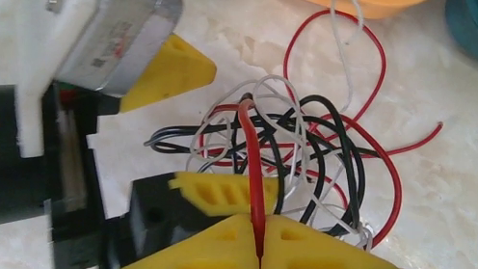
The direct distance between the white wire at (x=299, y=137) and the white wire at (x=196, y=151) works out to 8.3 cm.
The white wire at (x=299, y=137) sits 28.4 cm from the camera.
